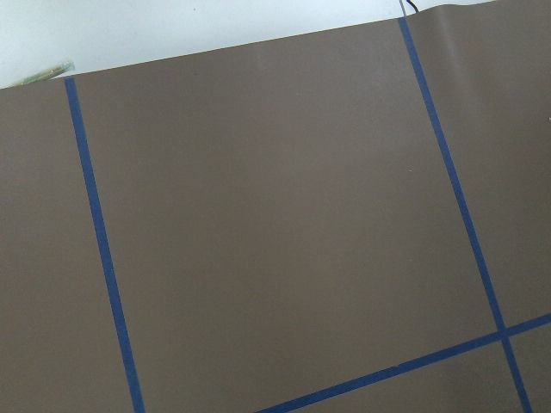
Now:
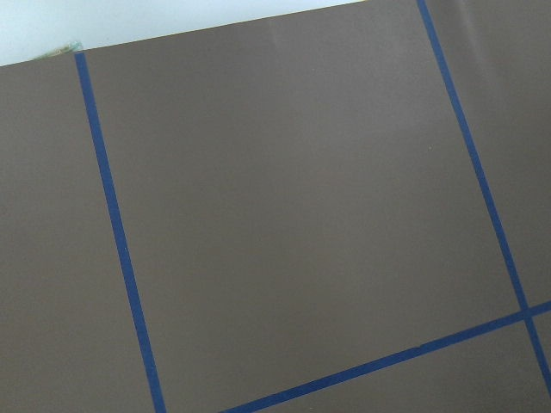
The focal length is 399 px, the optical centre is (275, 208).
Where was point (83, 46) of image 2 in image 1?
[75, 68]
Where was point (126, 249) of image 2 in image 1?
[112, 269]
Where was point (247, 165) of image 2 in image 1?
[231, 187]
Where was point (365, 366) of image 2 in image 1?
[344, 385]
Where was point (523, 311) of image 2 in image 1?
[500, 332]
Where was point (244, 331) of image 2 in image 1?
[226, 350]
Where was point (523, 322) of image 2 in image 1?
[499, 342]
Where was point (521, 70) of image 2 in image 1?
[501, 94]
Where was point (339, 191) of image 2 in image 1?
[321, 213]
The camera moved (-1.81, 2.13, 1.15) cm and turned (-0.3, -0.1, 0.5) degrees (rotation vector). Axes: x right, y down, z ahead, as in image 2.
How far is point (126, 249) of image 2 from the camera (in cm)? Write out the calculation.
In image 1: (112, 269)
Lens distortion: small
With the camera's turn undone = (112, 269) rotated by (0.3, 0.1, -0.5) degrees = (113, 268)
Parallax in y = 268 - 249 = 19 px
Pixels from centre = 268 - 208 = 60 px
Depth = (focal length × move down - pixels from centre × move ahead) / parallax = (399 × 2.13 - 60 × 1.15) / 19 = (849.87 - 69) / 19 = 780.87 / 19 = 41.1 cm
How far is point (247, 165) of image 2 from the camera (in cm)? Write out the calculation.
In image 1: (231, 187)
Lens distortion: small
With the camera's turn undone = (231, 187) rotated by (0.3, 0.1, -0.5) degrees = (232, 185)
Parallax in y = 185 - 165 = 20 px
Pixels from centre = 185 - 208 = -23 px
Depth = (focal length × move down - pixels from centre × move ahead) / parallax = (399 × 2.13 - (-23) × 1.15) / 20 = (849.87 - (-26.45)) / 20 = 876.32 / 20 = 43.8 cm
